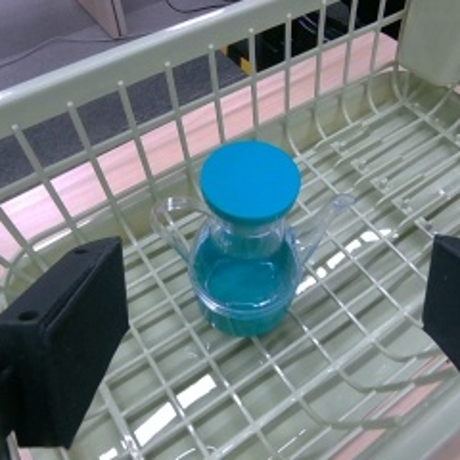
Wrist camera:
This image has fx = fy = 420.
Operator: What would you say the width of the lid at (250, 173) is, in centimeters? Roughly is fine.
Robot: 4 centimeters
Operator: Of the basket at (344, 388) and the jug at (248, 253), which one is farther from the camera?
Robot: the basket
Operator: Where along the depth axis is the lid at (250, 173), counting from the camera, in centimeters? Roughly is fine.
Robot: 18 centimeters
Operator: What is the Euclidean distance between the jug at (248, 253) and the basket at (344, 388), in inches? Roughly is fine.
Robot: 5 inches
